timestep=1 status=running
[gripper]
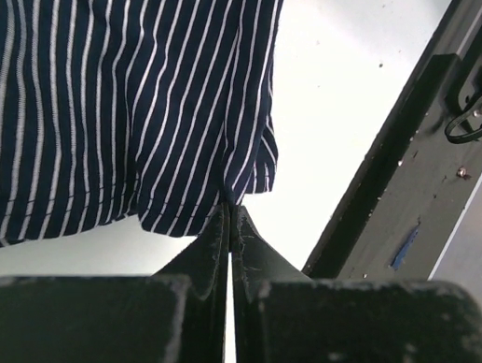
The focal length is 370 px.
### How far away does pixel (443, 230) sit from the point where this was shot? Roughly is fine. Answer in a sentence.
The distance from the camera to pixel (443, 230) comes out to 33 cm.

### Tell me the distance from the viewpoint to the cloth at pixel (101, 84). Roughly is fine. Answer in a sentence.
In this image, the depth of the cloth at pixel (101, 84) is roughly 14 cm.

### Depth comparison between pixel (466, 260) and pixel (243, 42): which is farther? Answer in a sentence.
Depth comparison of pixel (466, 260) and pixel (243, 42): the farther is pixel (466, 260).

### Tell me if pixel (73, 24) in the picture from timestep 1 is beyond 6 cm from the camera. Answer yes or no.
Yes

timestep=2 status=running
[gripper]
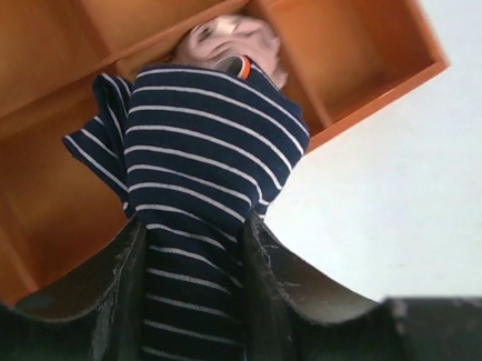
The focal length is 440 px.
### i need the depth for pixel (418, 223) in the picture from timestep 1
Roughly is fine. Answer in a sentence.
Along the camera's viewing axis, pixel (418, 223) in the picture from timestep 1 is 31 cm out.

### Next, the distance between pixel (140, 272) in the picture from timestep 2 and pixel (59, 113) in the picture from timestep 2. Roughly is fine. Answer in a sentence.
The distance of pixel (140, 272) in the picture from timestep 2 from pixel (59, 113) in the picture from timestep 2 is about 19 cm.

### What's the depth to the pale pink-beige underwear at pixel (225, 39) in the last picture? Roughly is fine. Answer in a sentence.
Along the camera's viewing axis, the pale pink-beige underwear at pixel (225, 39) in the last picture is 26 cm out.

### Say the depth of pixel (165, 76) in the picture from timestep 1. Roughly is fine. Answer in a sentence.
The photo places pixel (165, 76) in the picture from timestep 1 at a depth of 15 cm.

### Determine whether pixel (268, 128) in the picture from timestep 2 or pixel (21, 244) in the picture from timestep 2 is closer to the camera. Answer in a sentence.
Measured from the camera, the closer of pixel (268, 128) in the picture from timestep 2 and pixel (21, 244) in the picture from timestep 2 is pixel (268, 128) in the picture from timestep 2.

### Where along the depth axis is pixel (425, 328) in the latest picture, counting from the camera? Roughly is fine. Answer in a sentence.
The camera sees pixel (425, 328) in the latest picture at a depth of 4 cm.

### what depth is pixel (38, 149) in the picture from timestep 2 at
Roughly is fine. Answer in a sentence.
Pixel (38, 149) in the picture from timestep 2 has a depth from the camera of 26 cm.

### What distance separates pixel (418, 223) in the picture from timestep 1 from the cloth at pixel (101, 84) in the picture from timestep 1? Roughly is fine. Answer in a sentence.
The estimated distance from the cloth at pixel (101, 84) in the picture from timestep 1 to pixel (418, 223) in the picture from timestep 1 is 27 cm.

